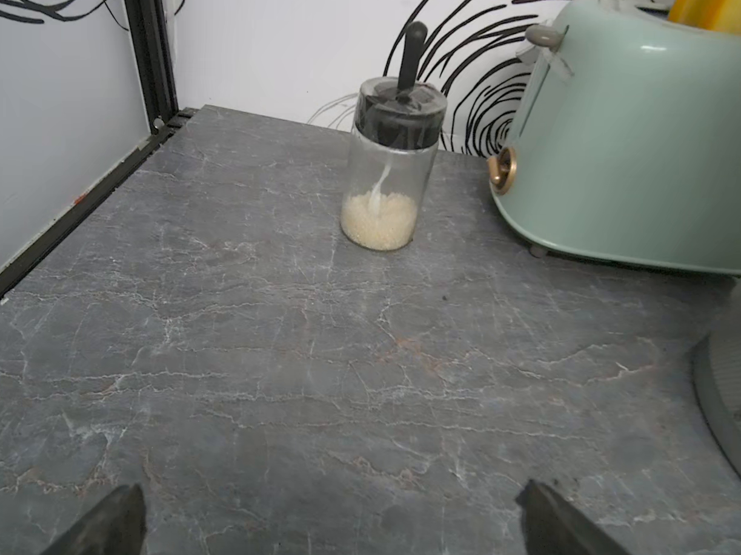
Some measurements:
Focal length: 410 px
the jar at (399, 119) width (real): 6 cm
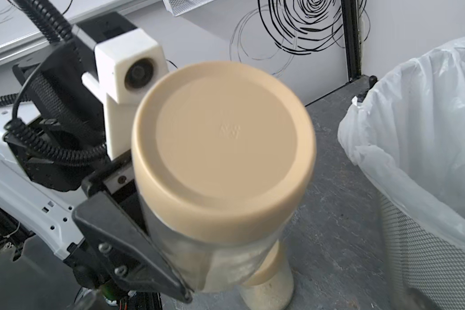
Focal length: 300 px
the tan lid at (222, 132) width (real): 7 cm
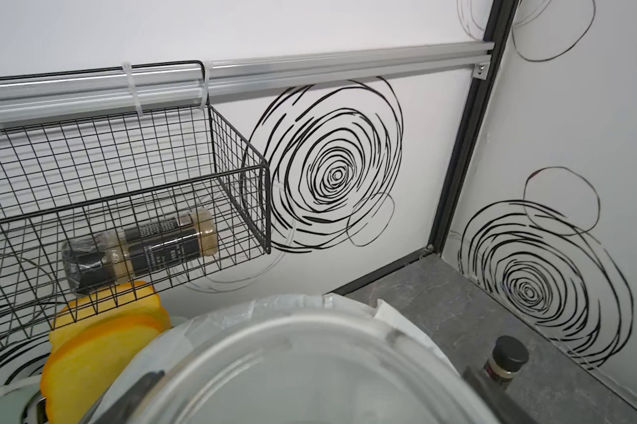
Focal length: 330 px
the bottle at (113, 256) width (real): 4 cm
